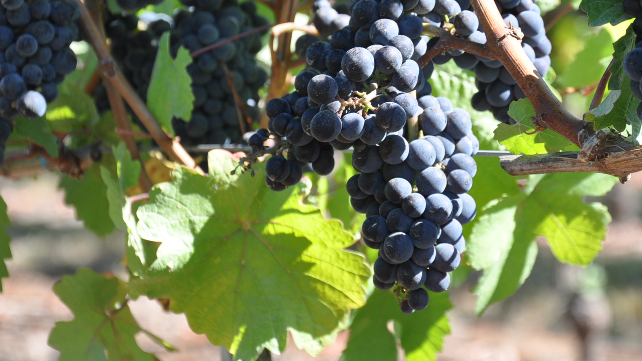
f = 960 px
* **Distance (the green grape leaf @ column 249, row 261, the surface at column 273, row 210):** 3.1 cm.
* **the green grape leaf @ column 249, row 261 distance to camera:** 49.9 cm.
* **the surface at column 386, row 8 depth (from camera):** 41.0 cm.
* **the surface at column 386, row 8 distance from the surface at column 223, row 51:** 18.9 cm.
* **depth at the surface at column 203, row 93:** 57.8 cm.
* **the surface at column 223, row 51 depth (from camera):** 57.0 cm.
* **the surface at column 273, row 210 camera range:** 49.2 cm.
